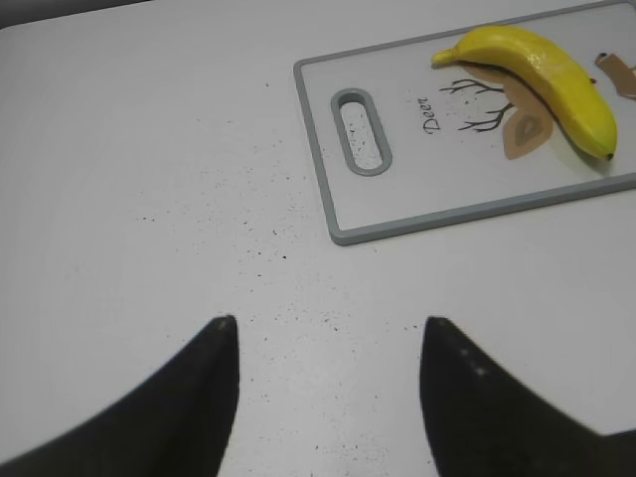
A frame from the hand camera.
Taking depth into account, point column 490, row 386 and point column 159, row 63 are 54 cm apart.
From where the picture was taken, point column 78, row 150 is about 47 cm away.
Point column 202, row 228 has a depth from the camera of 41 cm.
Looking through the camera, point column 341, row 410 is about 32 cm away.
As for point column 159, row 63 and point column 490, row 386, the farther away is point column 159, row 63.
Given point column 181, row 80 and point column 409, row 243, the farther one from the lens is point column 181, row 80.
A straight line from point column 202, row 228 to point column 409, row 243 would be 17 cm long.
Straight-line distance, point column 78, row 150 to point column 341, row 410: 35 cm.
